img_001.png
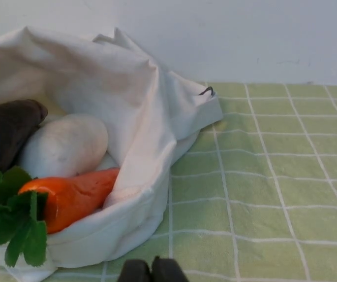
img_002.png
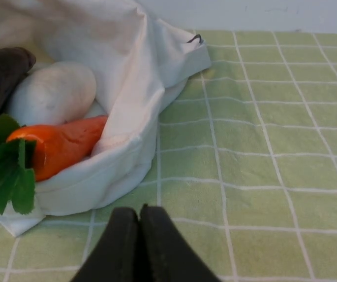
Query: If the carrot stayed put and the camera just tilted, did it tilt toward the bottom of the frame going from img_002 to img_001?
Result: no
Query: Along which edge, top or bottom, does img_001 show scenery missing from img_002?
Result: top
